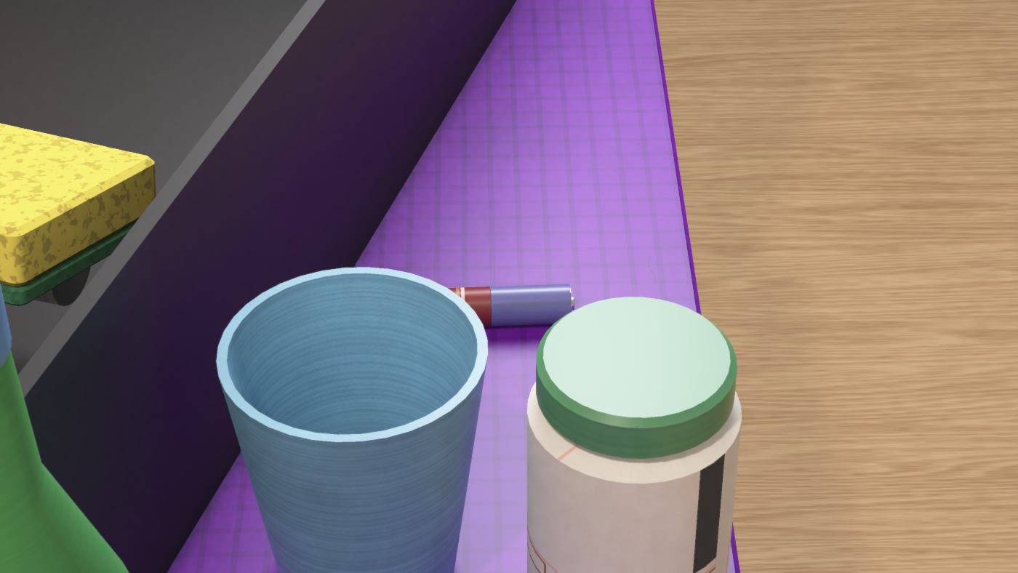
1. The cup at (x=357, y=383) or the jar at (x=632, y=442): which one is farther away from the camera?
The cup.
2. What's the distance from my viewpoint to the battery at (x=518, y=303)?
719 mm.
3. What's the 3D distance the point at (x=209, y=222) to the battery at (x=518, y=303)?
144 mm.
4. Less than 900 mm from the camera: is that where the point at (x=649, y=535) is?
Yes.
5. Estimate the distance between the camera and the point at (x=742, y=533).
1825 mm.
